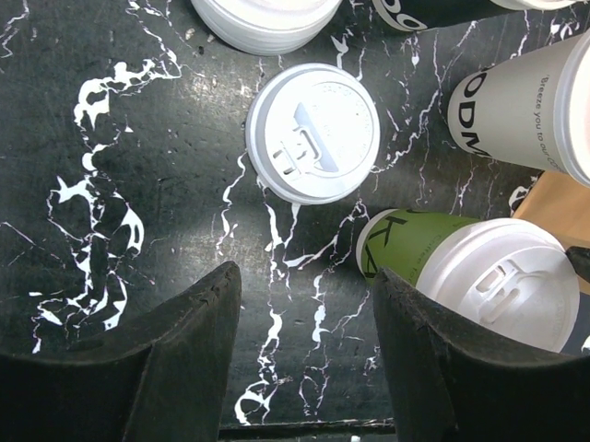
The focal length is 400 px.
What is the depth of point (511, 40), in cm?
30.1
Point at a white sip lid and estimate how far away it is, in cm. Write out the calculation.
Pixel: (312, 124)
Endpoints: (246, 133), (379, 133)
Size in the image = 379 − 246 = 133 px
True size ≈ 8.5 cm
Distance = focal length × true size / size in the image = 400 × 8.5 / 133 = 25.6 cm
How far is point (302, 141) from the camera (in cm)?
24.7
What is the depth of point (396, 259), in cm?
23.1
